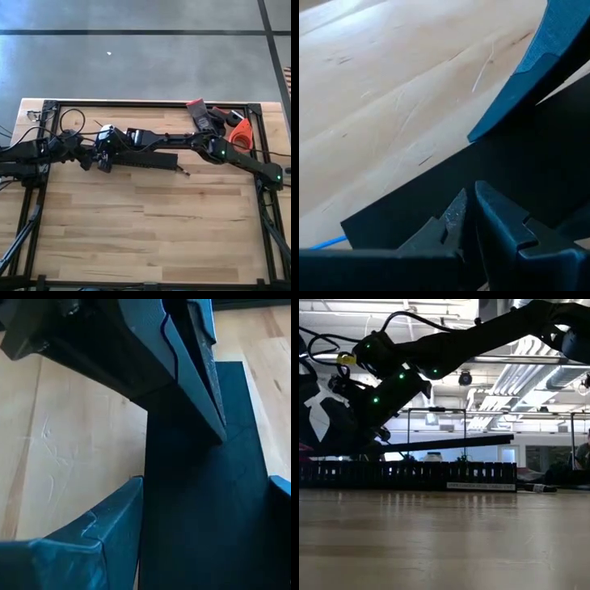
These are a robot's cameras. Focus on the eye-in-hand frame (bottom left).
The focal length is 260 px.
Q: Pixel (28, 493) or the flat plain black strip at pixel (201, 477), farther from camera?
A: pixel (28, 493)
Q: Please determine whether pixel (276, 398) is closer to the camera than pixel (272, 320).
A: yes
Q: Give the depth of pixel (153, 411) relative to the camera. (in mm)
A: approx. 100 millimetres
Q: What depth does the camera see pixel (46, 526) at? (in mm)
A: approx. 167 millimetres
